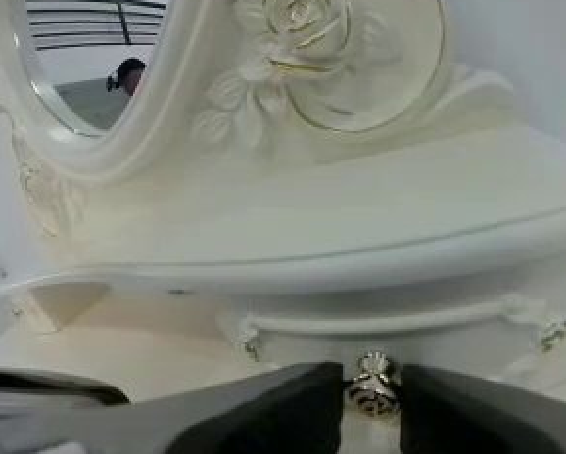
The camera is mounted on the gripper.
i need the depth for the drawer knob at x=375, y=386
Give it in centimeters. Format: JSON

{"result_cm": 9.8}

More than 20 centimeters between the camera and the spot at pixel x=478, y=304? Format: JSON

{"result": false}

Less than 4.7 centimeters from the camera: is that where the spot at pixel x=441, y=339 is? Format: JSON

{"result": false}

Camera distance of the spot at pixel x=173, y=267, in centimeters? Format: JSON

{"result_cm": 13.3}

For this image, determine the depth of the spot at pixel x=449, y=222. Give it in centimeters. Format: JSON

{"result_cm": 7.2}

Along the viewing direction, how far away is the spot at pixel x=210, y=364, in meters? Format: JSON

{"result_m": 0.215}

